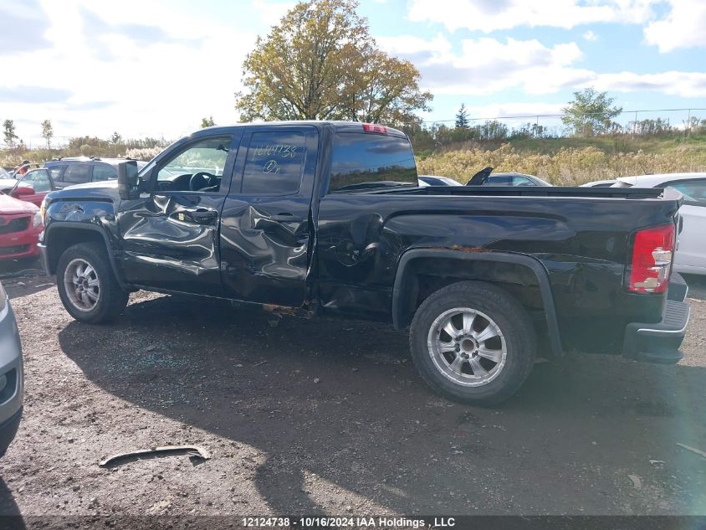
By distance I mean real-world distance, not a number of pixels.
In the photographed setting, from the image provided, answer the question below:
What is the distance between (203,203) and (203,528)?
2.86 m

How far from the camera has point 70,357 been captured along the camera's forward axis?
16.5ft

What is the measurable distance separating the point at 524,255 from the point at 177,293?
3.14 meters

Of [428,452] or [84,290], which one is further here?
[84,290]

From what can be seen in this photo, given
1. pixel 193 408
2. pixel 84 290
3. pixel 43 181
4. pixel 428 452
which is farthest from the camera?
pixel 43 181

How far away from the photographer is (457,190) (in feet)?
17.3

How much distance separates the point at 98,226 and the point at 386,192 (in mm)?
2863

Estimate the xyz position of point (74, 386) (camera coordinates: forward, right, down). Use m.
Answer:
(4.40, -2.12, 0.93)

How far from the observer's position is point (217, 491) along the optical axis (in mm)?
3041

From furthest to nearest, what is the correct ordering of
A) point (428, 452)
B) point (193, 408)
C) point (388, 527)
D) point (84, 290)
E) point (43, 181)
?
point (43, 181)
point (84, 290)
point (193, 408)
point (428, 452)
point (388, 527)

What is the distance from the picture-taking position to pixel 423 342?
409cm

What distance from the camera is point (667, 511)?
2.84 metres

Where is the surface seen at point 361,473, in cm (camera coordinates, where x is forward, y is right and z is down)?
(319, 5, 115)

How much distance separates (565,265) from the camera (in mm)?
3579

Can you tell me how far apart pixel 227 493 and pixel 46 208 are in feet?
14.2

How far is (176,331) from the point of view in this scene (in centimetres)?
571

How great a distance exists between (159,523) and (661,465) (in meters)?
2.72

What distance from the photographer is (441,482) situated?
3.10m

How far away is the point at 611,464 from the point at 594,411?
2.40ft

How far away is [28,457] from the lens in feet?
11.1

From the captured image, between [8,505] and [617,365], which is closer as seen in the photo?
[8,505]

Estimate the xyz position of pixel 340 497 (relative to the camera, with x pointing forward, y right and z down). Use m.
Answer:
(2.96, -0.07, 1.19)
